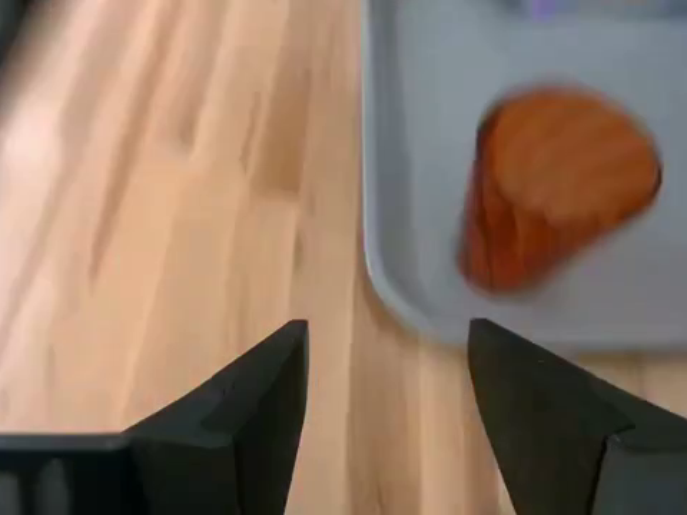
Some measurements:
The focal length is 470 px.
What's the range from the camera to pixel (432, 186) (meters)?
0.357
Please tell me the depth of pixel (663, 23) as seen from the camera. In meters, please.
0.439
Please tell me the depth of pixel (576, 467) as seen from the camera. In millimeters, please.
65
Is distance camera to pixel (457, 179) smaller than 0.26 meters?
Nope
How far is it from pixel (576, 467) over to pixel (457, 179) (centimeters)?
31.4
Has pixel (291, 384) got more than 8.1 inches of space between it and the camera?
Nope
